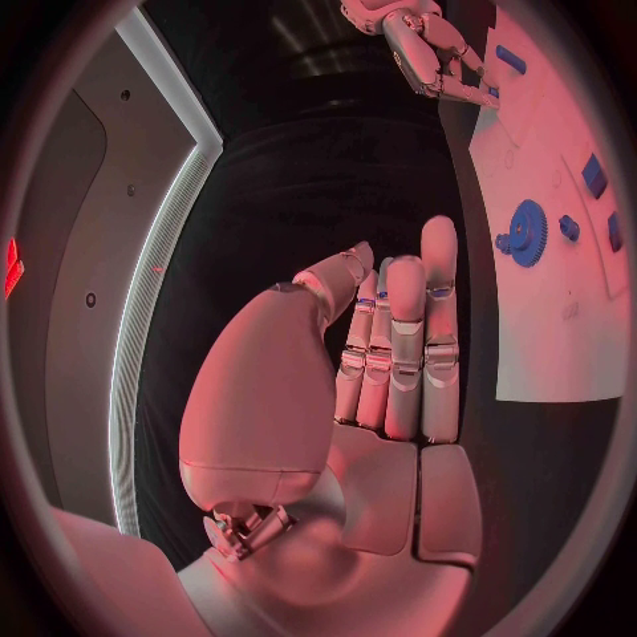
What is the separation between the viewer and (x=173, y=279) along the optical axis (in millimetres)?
1038

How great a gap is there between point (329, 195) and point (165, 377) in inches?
50.17

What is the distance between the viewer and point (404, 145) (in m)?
0.72

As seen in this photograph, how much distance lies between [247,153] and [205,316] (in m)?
1.05

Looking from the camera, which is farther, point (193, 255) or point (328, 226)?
point (193, 255)

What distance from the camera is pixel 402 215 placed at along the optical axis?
2.147 feet

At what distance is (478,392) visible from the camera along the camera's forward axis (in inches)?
7.75

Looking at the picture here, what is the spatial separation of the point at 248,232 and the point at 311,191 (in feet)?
1.22

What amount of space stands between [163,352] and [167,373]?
133mm

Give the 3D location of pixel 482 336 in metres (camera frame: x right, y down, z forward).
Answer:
(0.241, 0.021, 0.205)

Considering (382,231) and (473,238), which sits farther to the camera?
(382,231)

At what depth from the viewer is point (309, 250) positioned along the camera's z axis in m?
0.75

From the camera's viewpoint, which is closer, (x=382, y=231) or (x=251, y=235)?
(x=382, y=231)

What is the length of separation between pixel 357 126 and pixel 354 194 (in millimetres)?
485

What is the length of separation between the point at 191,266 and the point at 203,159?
39.53 inches

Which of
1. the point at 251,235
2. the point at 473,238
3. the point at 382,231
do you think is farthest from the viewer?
the point at 251,235

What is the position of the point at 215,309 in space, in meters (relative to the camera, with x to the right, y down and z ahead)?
(-0.543, -0.037, 0.842)

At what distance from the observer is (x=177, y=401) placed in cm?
80.1

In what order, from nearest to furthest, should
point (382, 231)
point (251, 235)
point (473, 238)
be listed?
point (473, 238), point (382, 231), point (251, 235)

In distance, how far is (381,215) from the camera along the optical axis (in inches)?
26.86

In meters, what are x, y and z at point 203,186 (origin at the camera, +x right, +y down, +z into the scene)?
(-1.024, -0.927, 1.224)

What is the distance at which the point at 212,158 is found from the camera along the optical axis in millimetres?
1297

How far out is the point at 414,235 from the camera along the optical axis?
0.62m
